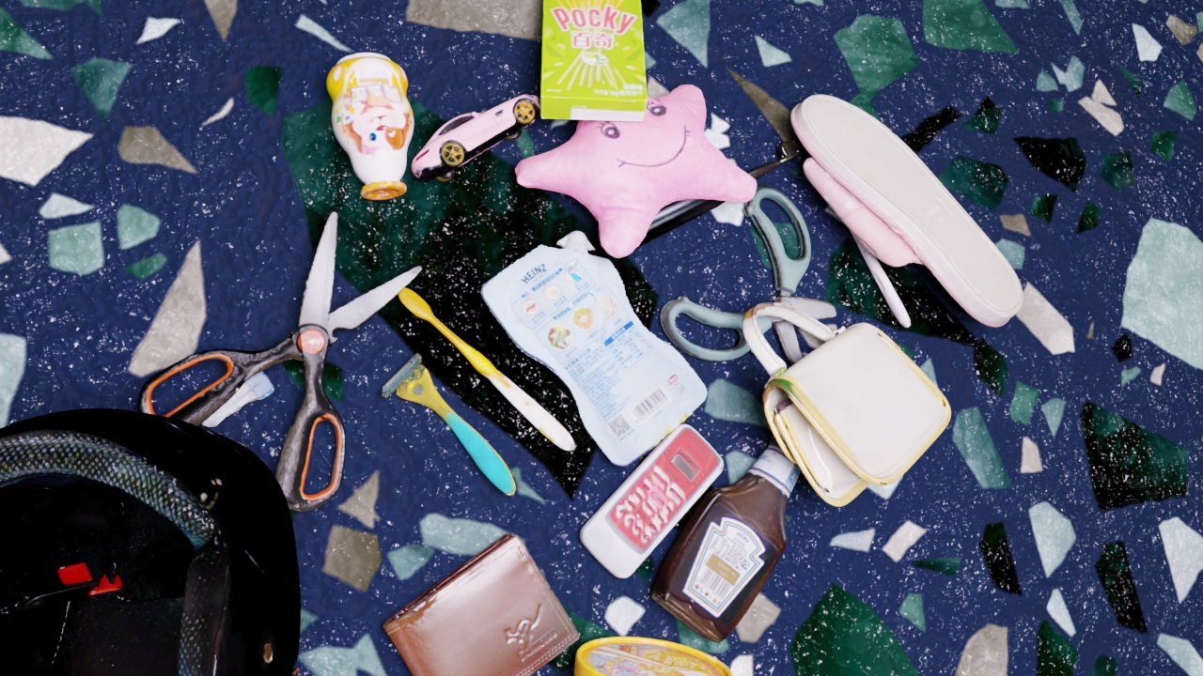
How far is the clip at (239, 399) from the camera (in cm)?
64.4
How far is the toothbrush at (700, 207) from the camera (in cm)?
77.1
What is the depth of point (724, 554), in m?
0.703
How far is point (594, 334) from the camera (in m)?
0.698
